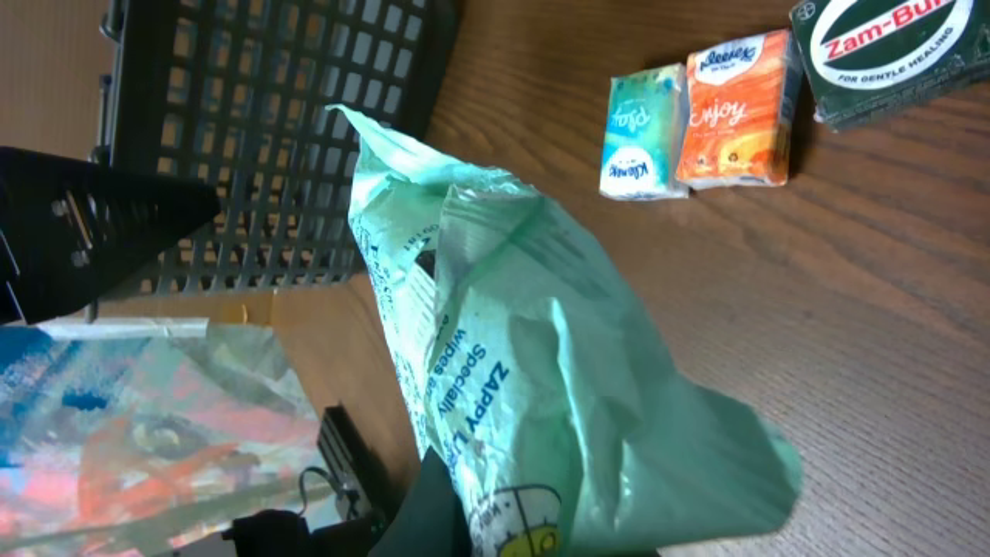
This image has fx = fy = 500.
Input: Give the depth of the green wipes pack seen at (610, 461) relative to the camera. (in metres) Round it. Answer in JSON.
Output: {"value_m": 0.07}
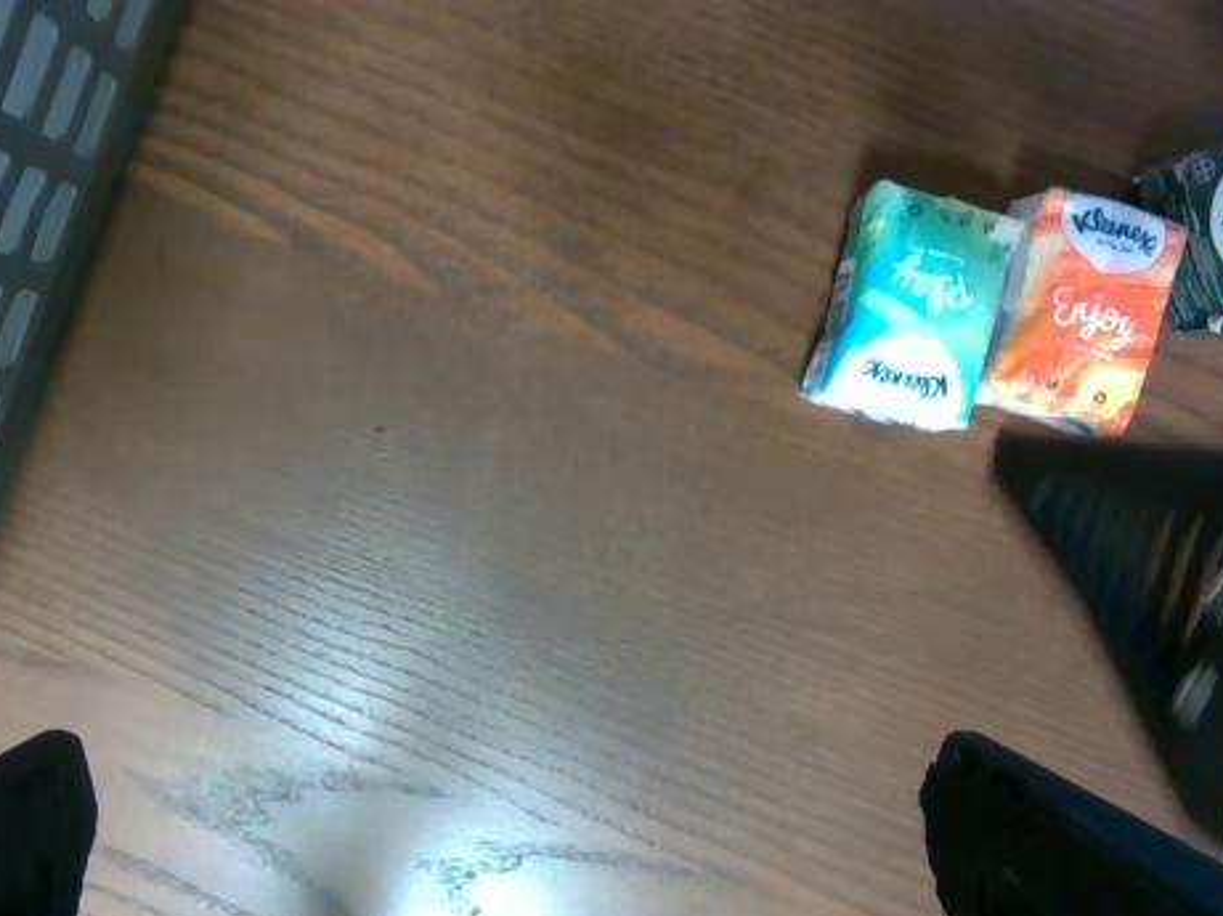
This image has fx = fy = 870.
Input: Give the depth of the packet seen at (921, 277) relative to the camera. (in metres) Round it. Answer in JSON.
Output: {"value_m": 0.28}
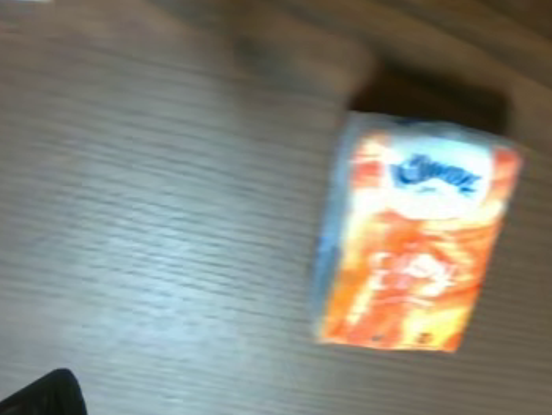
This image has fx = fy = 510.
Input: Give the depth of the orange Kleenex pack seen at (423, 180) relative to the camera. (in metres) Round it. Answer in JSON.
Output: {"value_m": 0.15}
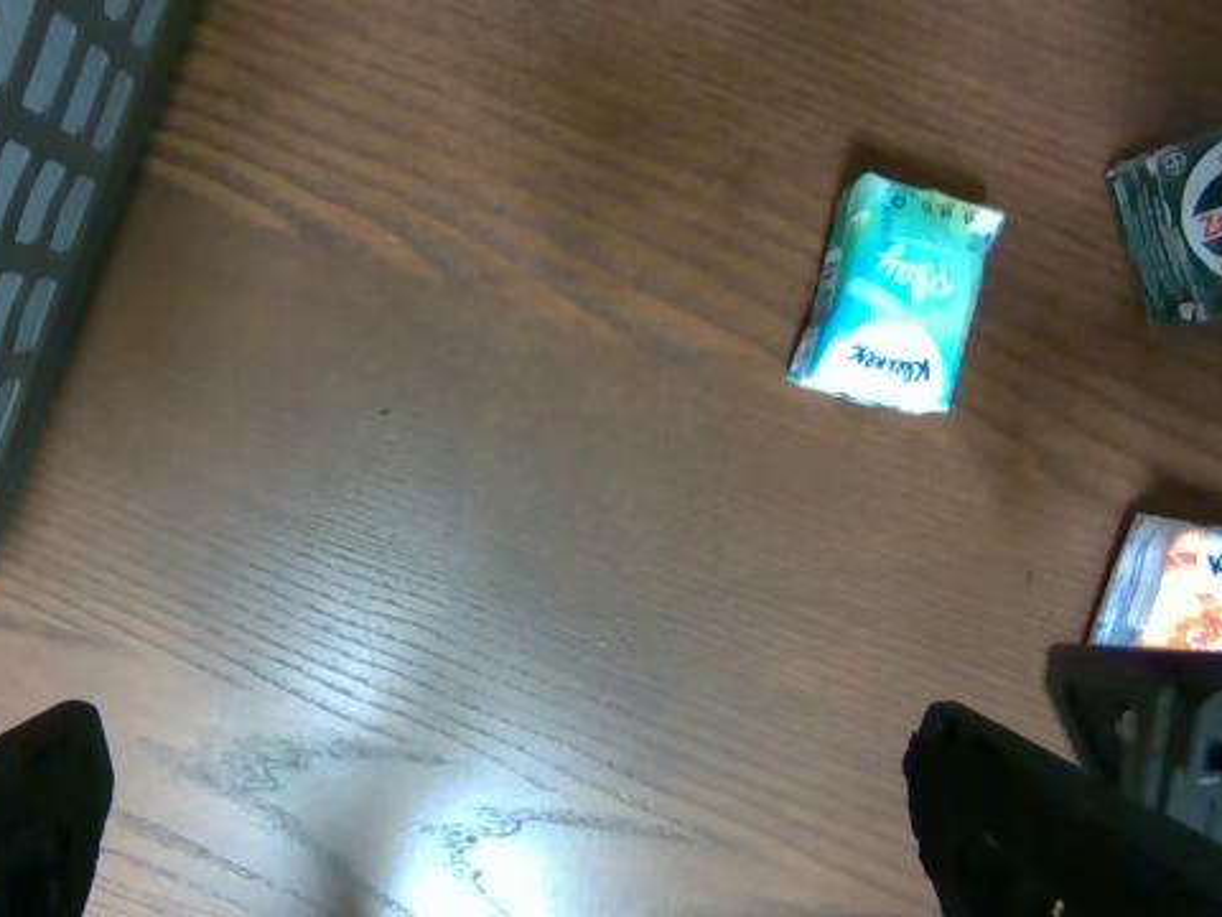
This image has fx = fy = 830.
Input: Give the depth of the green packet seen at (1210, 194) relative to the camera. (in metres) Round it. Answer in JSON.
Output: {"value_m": 0.29}
